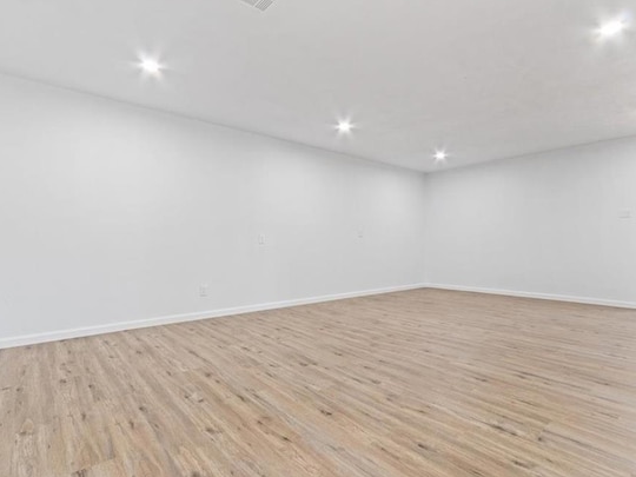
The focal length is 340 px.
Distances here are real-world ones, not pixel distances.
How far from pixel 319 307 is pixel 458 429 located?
3.55 meters

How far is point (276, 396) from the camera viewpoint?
220 cm

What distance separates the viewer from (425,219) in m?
7.93

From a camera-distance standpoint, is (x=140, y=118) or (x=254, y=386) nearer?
(x=254, y=386)

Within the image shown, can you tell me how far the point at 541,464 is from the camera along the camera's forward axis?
1.50m

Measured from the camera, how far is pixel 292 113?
4.31 meters

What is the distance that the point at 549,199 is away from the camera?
605 cm

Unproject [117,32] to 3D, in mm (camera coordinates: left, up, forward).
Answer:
(1565, 1607, 2631)

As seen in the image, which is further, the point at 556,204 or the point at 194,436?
the point at 556,204

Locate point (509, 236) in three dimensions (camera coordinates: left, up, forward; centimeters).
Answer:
(-371, 5, 656)

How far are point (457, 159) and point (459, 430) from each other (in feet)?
19.3

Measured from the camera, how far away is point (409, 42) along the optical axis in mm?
2777

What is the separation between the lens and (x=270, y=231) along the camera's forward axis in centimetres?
522

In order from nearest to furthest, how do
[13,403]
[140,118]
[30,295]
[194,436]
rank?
[194,436] → [13,403] → [30,295] → [140,118]

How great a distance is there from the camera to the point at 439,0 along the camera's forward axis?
2.29m

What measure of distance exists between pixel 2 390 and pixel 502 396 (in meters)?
3.35

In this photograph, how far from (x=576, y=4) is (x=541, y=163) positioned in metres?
4.45

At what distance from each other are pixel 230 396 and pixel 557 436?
6.09 feet

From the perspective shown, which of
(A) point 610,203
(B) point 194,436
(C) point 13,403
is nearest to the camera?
(B) point 194,436

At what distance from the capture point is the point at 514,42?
9.11 ft

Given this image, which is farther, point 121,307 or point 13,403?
point 121,307

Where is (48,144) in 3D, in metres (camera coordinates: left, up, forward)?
(2.80, 0.98, 3.50)

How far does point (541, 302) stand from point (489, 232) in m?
1.66
